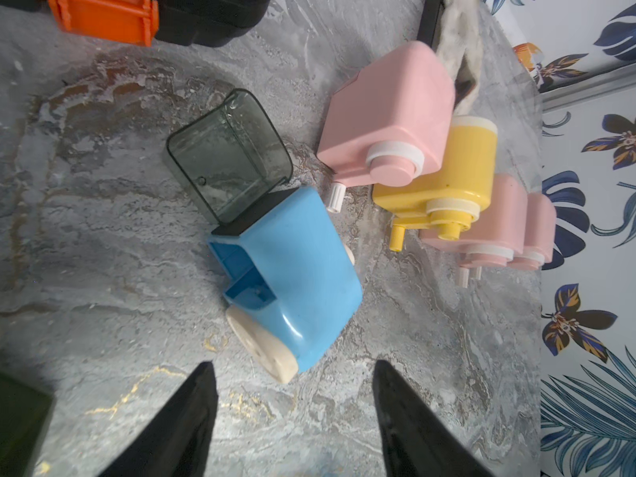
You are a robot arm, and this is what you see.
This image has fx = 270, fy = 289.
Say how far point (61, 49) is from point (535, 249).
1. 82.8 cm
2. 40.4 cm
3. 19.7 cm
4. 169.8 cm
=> 2. 40.4 cm
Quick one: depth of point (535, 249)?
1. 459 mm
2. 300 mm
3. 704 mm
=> 2. 300 mm
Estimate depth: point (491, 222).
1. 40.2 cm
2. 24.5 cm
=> 2. 24.5 cm
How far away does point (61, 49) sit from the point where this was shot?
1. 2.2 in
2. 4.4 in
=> 2. 4.4 in
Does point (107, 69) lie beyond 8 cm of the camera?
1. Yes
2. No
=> 1. Yes
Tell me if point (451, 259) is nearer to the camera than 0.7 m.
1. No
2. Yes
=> 2. Yes
